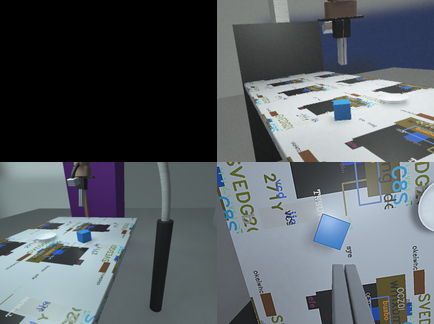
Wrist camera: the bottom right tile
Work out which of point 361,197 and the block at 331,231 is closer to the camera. The block at 331,231.
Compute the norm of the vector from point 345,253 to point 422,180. 194 mm.
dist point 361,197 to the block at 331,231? 94 mm.
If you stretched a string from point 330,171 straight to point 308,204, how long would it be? 69 mm.
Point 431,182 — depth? 217 mm.
